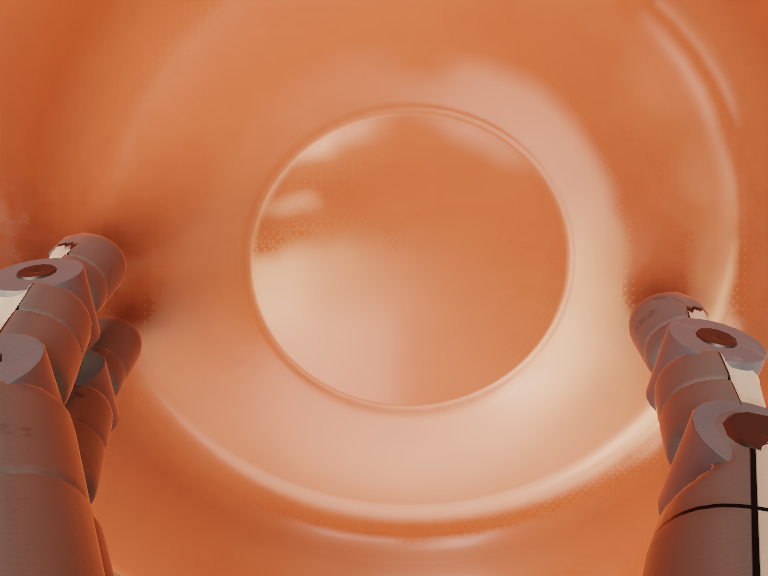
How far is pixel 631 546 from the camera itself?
146 mm

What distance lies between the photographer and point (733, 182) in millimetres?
119

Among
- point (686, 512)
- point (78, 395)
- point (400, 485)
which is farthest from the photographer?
point (400, 485)

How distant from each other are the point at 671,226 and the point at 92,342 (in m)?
0.14

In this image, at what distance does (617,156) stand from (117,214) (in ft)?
0.43

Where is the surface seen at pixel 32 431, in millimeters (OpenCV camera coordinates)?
(-42, 17, 58)

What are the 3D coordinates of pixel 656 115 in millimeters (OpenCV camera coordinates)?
(65, -41, 117)

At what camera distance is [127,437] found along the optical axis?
147 millimetres

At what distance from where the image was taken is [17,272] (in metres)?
0.10

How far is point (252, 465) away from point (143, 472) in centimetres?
3.3

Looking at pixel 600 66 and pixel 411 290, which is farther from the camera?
pixel 411 290

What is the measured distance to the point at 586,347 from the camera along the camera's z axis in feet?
0.49

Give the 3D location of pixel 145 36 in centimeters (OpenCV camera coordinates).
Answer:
(-5.3, -5.6, 10.9)

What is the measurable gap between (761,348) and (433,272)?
0.258 ft

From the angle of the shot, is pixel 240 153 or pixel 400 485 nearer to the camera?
pixel 240 153

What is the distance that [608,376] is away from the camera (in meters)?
0.15

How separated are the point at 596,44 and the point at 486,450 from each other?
123 mm

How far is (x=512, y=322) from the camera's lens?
0.15 meters

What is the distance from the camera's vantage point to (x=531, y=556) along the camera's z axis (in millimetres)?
158

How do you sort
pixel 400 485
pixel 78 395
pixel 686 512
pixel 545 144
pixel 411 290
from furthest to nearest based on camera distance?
pixel 400 485
pixel 411 290
pixel 545 144
pixel 78 395
pixel 686 512

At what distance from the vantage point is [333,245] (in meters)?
0.14

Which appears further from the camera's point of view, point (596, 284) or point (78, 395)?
point (596, 284)

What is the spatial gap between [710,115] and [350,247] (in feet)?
0.31
